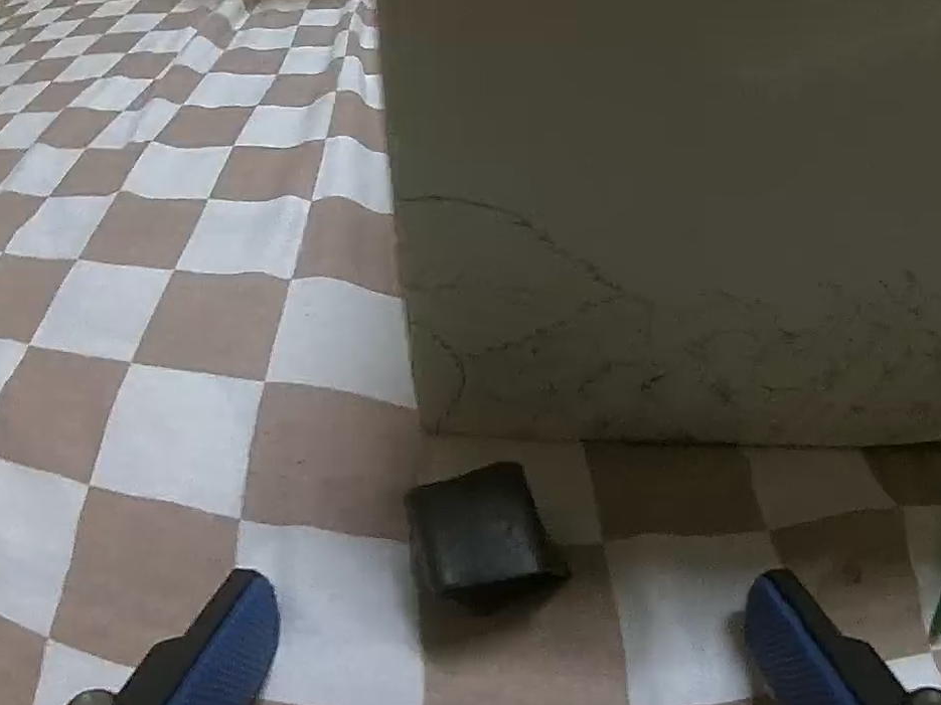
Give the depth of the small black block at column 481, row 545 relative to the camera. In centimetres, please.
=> 10.5 cm
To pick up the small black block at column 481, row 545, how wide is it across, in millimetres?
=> 24 mm
